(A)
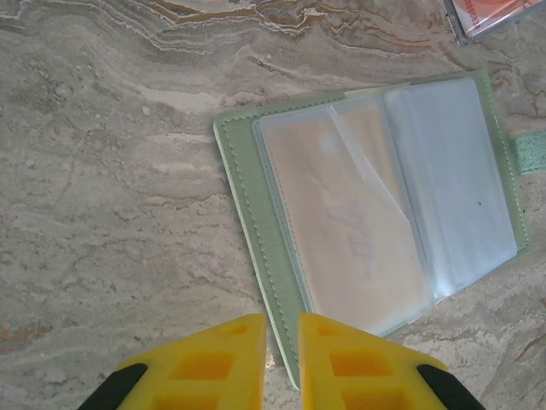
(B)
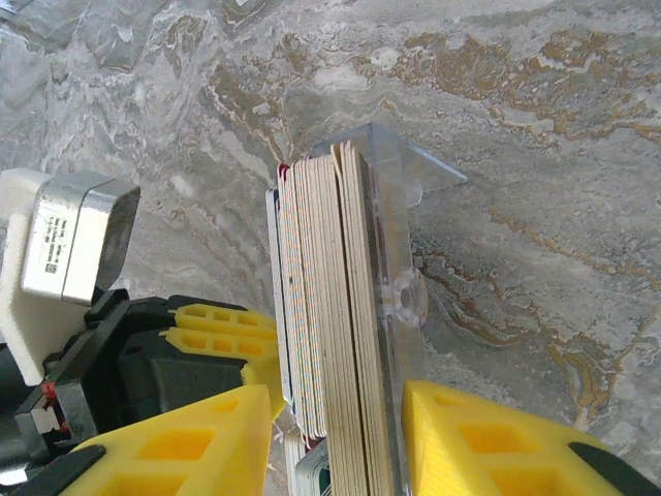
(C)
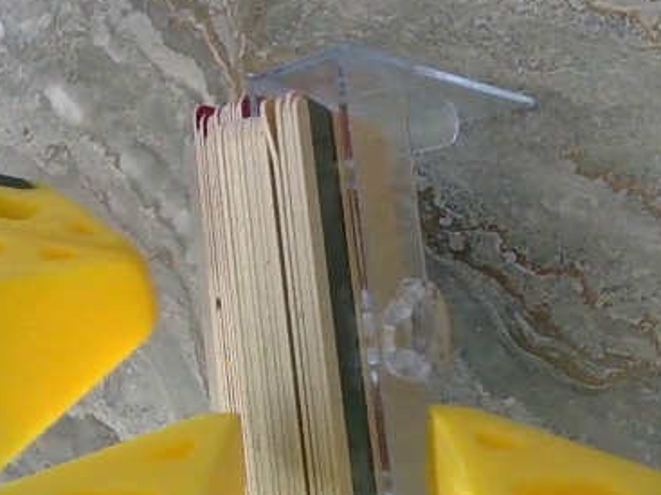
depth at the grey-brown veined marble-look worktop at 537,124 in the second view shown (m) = 0.178
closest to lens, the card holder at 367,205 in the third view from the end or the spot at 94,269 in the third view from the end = spot at 94,269 in the third view from the end
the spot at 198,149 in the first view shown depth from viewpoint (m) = 0.119
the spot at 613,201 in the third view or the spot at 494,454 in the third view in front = spot at 494,454 in the third view
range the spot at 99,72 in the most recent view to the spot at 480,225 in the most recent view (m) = 0.191
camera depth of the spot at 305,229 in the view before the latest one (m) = 0.098
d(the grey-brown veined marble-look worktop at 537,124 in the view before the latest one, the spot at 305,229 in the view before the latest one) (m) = 0.136
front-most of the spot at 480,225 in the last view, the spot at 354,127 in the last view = spot at 354,127 in the last view
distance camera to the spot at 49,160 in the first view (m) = 0.100
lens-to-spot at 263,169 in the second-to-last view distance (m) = 0.272
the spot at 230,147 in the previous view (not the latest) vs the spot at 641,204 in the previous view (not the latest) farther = spot at 230,147 in the previous view (not the latest)
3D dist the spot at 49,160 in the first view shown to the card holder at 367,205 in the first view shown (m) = 0.120
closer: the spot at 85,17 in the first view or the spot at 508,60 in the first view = spot at 85,17 in the first view
